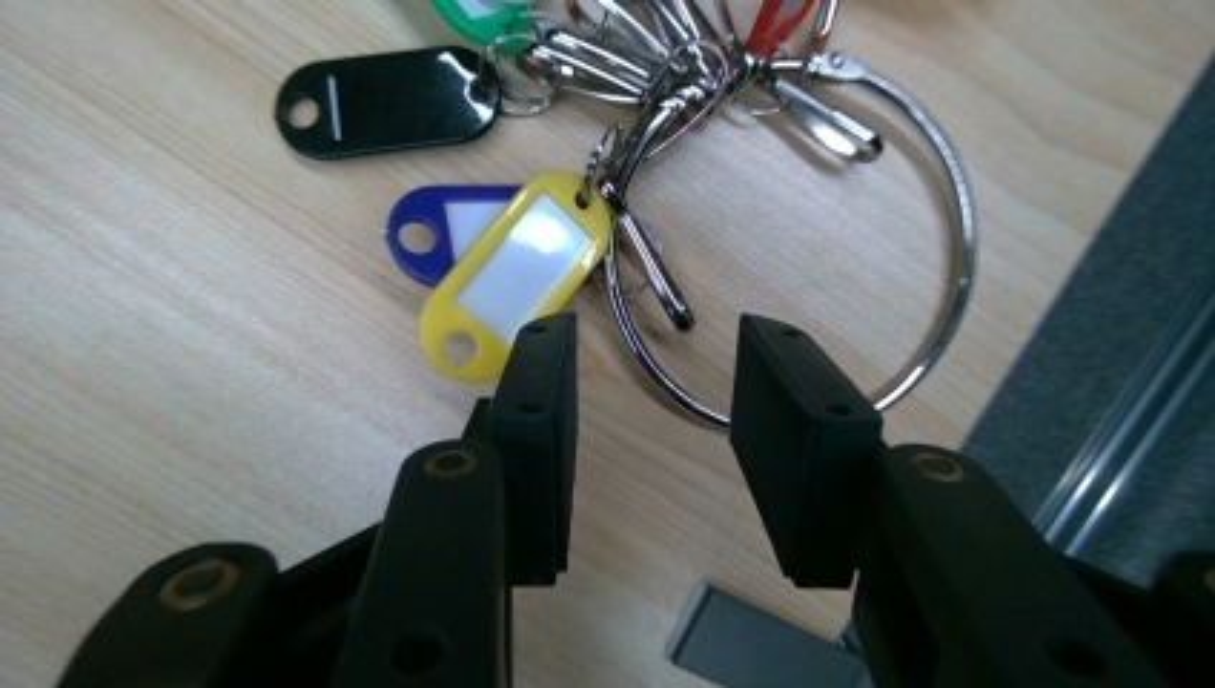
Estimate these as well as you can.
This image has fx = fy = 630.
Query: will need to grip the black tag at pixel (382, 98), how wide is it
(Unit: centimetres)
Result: 2.0 centimetres
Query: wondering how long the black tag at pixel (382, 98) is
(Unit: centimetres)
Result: 4.8 centimetres
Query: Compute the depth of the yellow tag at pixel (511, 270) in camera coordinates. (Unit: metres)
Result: 0.133 metres
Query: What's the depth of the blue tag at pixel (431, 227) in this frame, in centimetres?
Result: 13.7 centimetres
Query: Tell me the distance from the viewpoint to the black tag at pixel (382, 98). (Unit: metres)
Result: 0.132 metres
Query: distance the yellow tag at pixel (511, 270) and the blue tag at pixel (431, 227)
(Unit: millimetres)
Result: 21 millimetres
